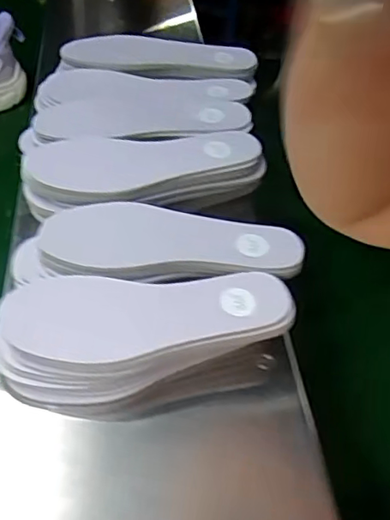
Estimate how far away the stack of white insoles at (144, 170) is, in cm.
53.2
